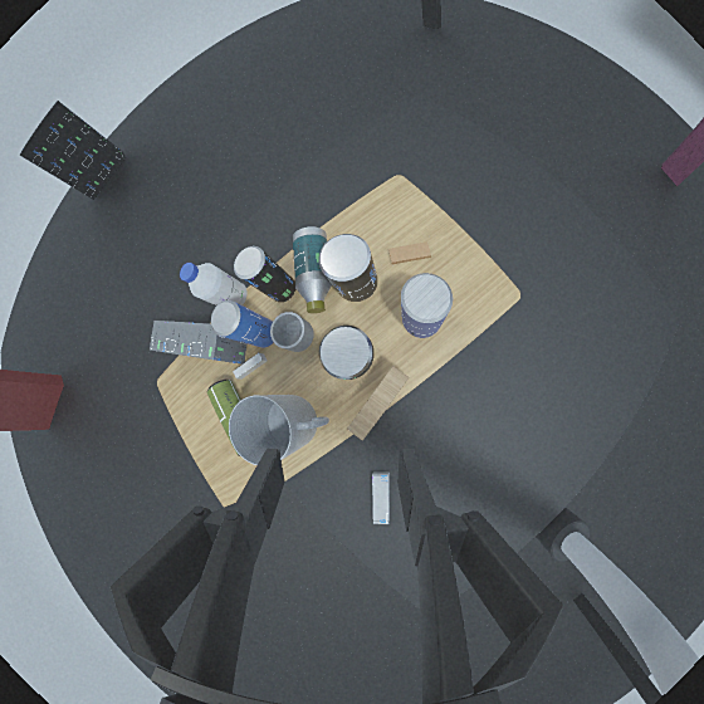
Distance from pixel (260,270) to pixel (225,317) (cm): 8.2
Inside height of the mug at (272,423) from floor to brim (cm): 11.9
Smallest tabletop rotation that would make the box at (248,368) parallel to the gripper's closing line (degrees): 31
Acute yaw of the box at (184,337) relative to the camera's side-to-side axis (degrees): 7
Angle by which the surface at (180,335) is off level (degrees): 0
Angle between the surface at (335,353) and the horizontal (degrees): 0
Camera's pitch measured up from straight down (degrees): 12
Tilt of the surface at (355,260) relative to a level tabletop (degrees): 0
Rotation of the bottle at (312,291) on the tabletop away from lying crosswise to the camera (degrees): 83
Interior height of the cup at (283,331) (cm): 4.4
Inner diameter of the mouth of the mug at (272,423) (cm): 9.5
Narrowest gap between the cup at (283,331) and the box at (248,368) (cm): 4.3
